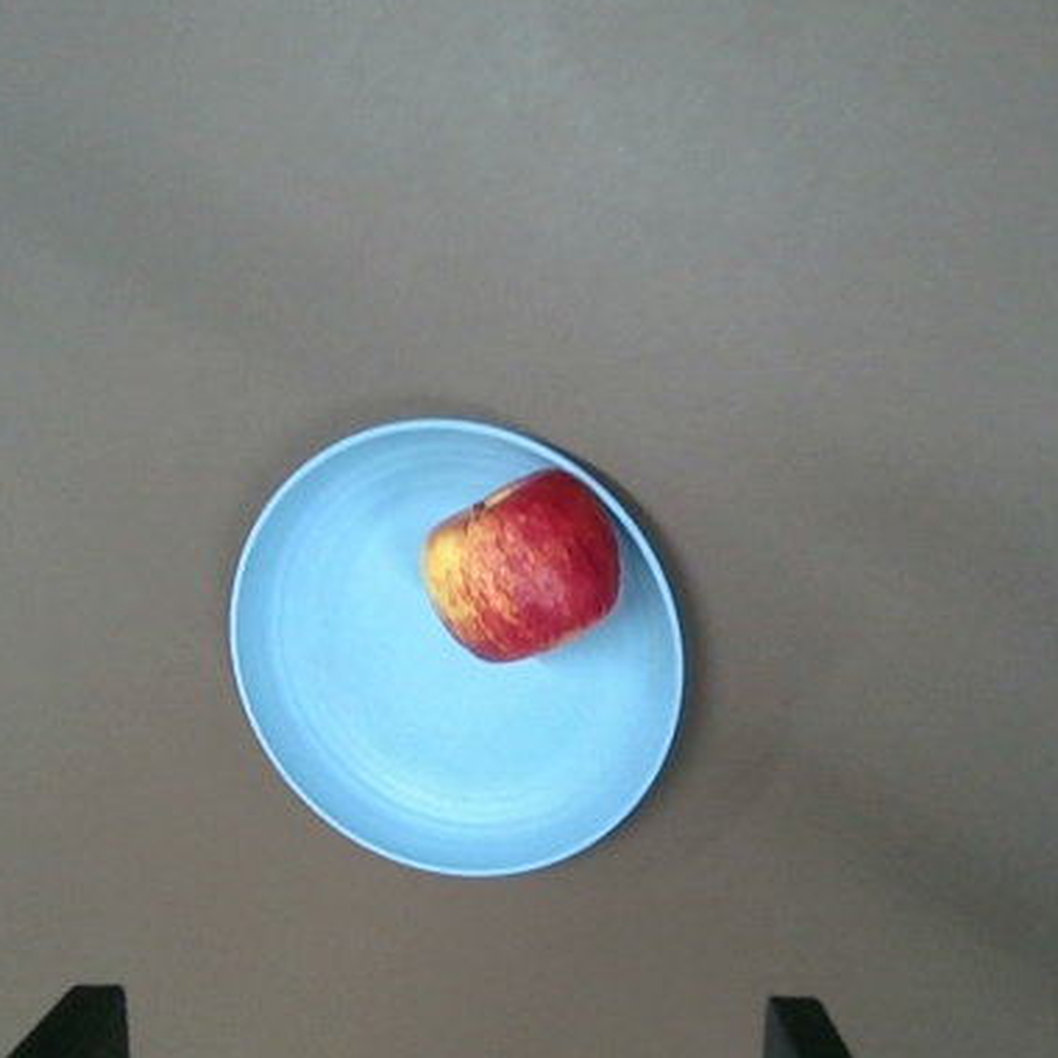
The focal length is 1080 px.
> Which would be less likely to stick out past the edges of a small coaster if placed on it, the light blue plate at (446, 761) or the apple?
The apple.
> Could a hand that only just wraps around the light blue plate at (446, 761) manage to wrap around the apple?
Yes.
